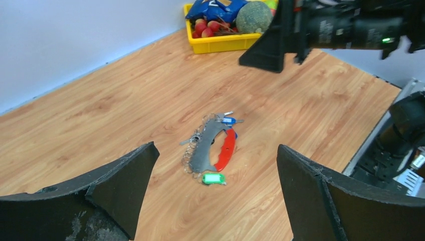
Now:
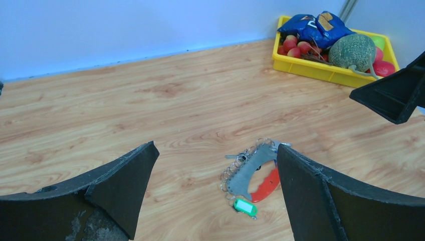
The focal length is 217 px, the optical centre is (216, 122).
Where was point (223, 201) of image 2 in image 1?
[192, 182]
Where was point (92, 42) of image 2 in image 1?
out of view
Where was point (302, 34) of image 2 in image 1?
[208, 15]
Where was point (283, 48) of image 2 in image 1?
[196, 32]
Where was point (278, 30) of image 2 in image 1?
[186, 18]
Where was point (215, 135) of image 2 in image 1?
[163, 129]
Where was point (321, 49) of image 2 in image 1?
[229, 23]
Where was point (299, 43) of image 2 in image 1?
[208, 23]
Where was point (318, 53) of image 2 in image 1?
[227, 27]
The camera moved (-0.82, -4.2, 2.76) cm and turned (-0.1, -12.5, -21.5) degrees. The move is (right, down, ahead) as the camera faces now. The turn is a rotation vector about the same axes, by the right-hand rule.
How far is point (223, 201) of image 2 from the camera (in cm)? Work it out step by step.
In image 1: (192, 182)
Lens distortion: small
Without the rotation = (192, 182) rotated by (0.1, 12.5, 21.5) degrees = (218, 177)
Parallax in y = 177 - 201 = -24 px
Pixels from centre = 177 - 122 = 55 px
Depth = (focal length * move down - pixels from centre * move ahead) / parallax = (217 * (-4.2) - 55 * 2.76) / (-24) = (-911.4 - 151.8) / (-24) = -1063.2 / (-24) = 44.3 cm
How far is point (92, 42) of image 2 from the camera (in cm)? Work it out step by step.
In image 1: out of view, so can't triangulate
Depth by eye: about 61.9 cm
